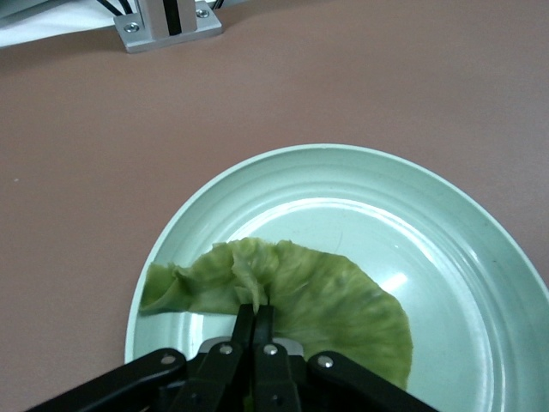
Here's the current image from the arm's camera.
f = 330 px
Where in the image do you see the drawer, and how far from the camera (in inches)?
not in this picture

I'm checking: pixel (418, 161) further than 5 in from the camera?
yes

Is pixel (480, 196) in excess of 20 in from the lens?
no

